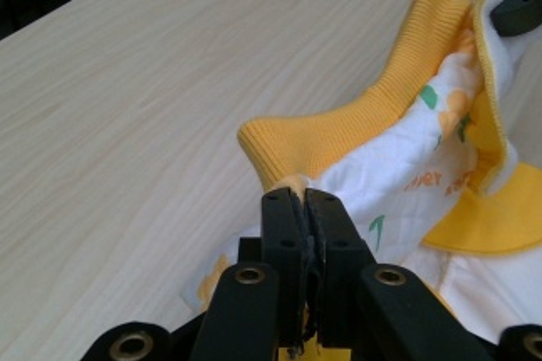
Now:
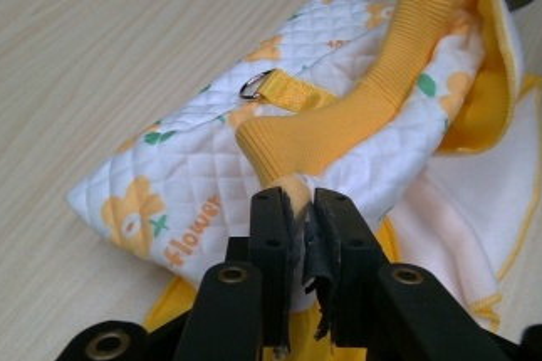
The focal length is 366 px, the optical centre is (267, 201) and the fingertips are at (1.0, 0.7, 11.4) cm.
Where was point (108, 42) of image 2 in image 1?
[203, 137]
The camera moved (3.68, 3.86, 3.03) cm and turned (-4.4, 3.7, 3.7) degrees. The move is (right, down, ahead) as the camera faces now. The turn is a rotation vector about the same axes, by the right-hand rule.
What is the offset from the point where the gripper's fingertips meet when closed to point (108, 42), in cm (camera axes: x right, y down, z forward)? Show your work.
In image 1: (203, 137)
Lens distortion: small
With the camera's turn undone = (203, 137) rotated by (4.4, -3.7, -3.7) degrees = (172, 112)
Disparity in y = 112 - 42 = 70 px
Pixels from centre = 112 - 201 = -89 px
Depth = (focal length * move down - pixels from centre * move ahead) / disparity = (366 * 3.86 - (-89) * 3.03) / 70 = (1412.76 - (-269.67)) / 70 = 1682.43 / 70 = 24.0 cm
Right of the camera = (x - centre x) * depth / focal length = (108 - 267) * 24.0 / 366 = -10.4 cm
Down from the camera = (y - centre y) * depth / focal length = (42 - 201) * 24.0 / 366 = -10.4 cm
From the fingertips = (right, down, depth) - fingertips = (-10.4, -10.4, 24.0) - (1.0, 0.7, 11.4) = (-11.4, -11.1, 12.6) cm
Is that point where the fingertips would close? no
